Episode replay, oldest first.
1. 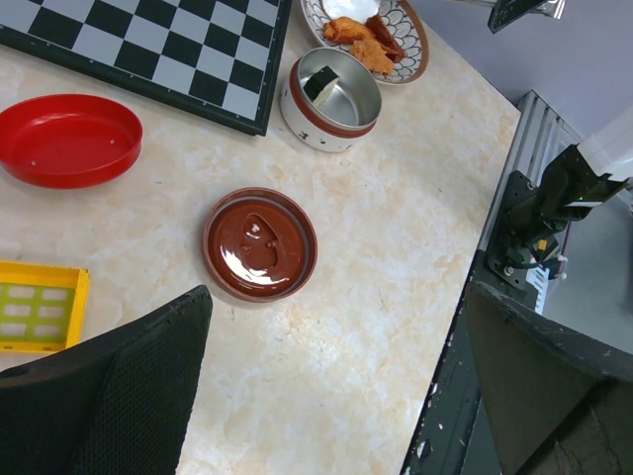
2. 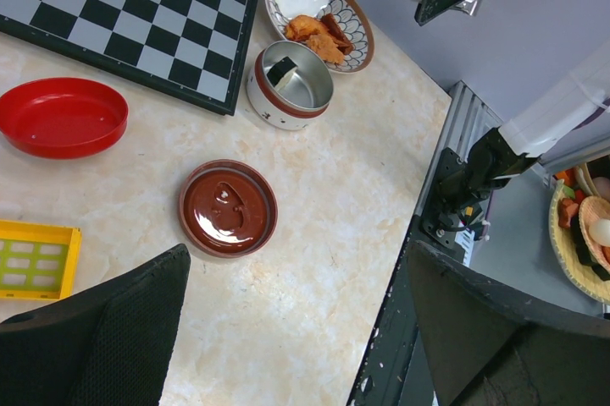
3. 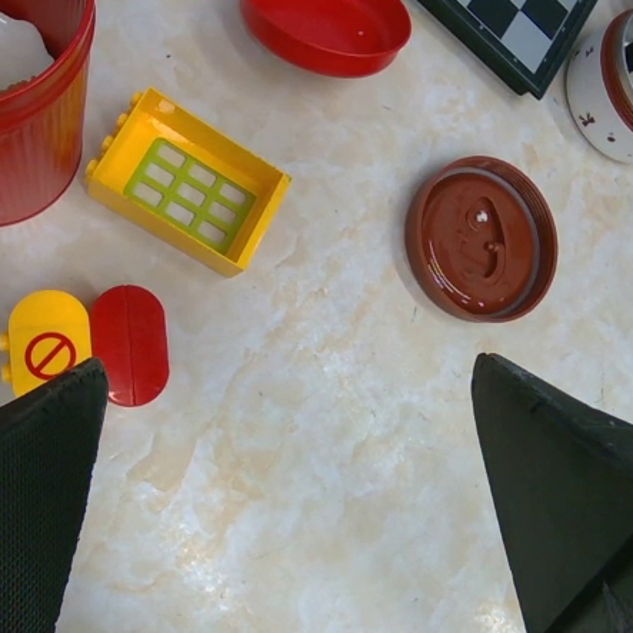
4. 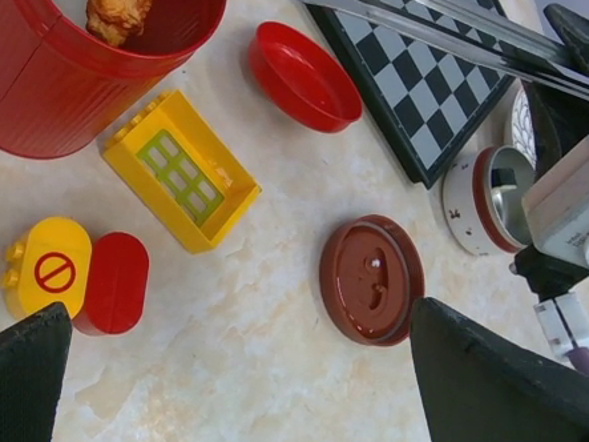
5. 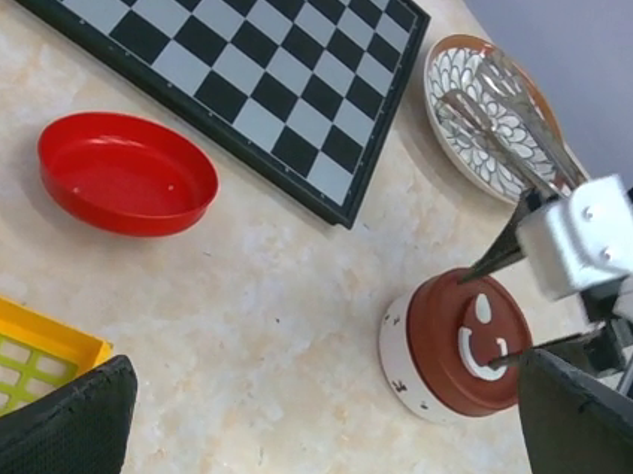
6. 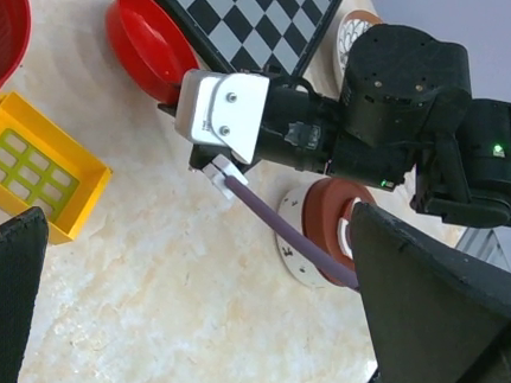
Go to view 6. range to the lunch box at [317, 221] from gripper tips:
38 cm
